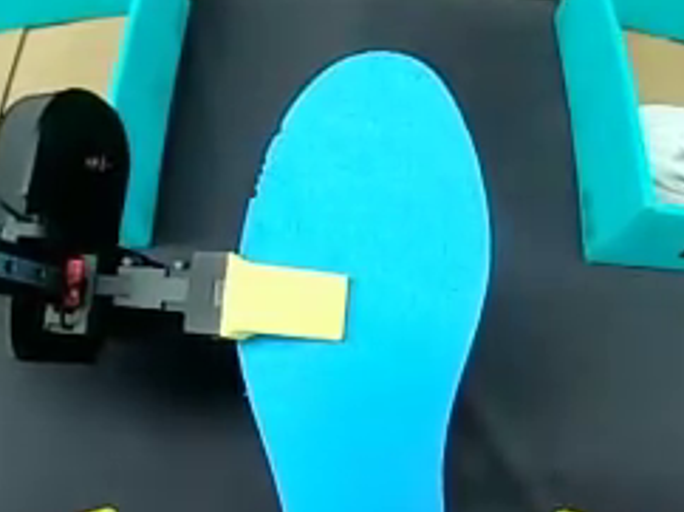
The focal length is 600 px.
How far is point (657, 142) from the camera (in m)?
0.492
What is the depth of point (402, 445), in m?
0.201
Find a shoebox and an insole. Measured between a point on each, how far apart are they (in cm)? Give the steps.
Shoebox: pixel (654, 26), depth ≈ 57.1 cm
Insole: pixel (371, 196), depth ≈ 20.6 cm
Offset across the image ≈ 46.1 cm
Depth offset = 57.1 - 20.6 = 36.5 cm
Straight-line distance = sqrt(offset across the image^2 + depth offset^2) = sqrt(46.1^2 + 36.5^2) = 58.8 cm
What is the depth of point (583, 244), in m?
0.532
